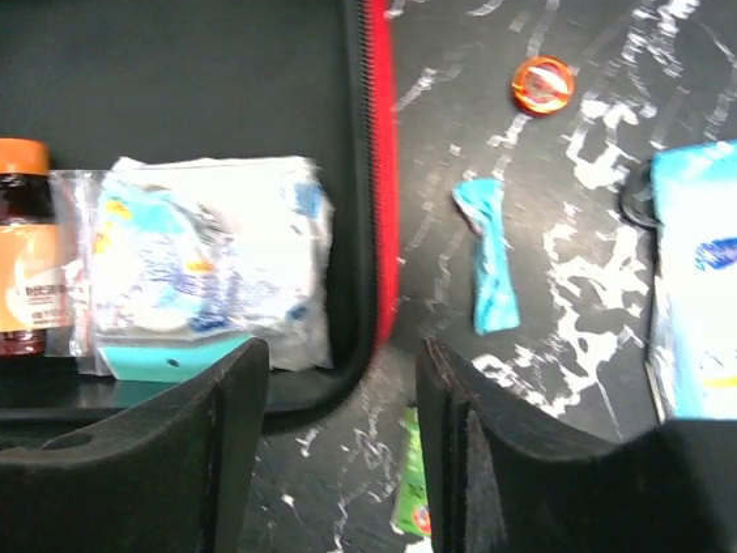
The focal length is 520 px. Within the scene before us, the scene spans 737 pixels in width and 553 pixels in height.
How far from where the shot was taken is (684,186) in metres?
0.23

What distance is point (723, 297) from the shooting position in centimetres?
22.3

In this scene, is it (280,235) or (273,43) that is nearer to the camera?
(280,235)

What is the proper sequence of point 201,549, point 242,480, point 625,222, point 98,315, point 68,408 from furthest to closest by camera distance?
1. point 625,222
2. point 98,315
3. point 68,408
4. point 242,480
5. point 201,549

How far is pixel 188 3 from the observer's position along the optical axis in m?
0.25

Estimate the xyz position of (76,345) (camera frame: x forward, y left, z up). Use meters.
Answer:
(0.237, 0.136, -0.032)

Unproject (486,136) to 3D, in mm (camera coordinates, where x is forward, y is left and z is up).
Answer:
(246, -56, 66)

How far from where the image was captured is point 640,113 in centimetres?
23.7

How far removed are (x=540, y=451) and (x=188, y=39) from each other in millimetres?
258

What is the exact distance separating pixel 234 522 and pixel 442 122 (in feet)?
0.65

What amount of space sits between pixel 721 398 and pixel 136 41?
32.4cm

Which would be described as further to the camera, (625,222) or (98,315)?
(625,222)

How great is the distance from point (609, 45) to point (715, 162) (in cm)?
7.1

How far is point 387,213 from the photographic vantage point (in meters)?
0.17

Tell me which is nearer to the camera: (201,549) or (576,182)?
(201,549)

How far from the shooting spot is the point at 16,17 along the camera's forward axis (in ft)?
0.86

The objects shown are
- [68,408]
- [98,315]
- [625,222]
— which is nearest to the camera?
[68,408]

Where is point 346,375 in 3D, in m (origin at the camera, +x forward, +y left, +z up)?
(0.177, 0.007, -0.034)

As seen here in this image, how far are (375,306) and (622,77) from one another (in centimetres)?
16.6

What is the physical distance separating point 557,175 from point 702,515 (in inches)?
8.97

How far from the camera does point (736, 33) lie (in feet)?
0.75

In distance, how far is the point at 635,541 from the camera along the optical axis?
1.66 inches

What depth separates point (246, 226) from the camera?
0.22 meters
